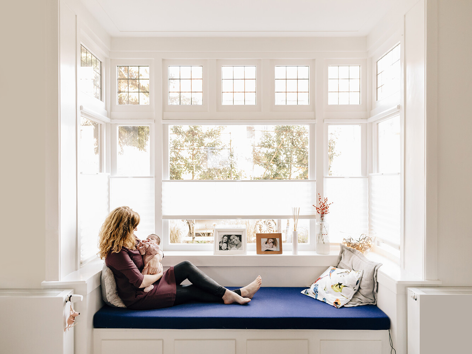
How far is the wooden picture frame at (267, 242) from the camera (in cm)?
290.6
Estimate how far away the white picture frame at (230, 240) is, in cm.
292.4
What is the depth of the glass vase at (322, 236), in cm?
285.5
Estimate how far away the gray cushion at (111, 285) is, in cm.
227.7
